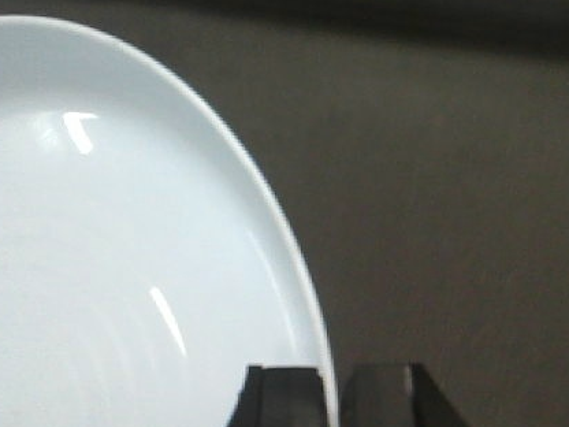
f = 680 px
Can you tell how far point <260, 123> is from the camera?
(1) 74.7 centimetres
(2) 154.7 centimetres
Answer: (1) 74.7 centimetres
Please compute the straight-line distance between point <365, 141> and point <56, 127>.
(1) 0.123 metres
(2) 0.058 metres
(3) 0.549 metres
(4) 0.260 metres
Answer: (3) 0.549 metres
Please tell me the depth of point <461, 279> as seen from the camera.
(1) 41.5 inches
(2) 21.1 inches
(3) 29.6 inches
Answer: (2) 21.1 inches
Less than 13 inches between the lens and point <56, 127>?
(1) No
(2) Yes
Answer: (2) Yes
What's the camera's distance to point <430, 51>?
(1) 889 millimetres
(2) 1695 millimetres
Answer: (1) 889 millimetres
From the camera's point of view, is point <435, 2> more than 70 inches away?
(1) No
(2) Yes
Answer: (1) No
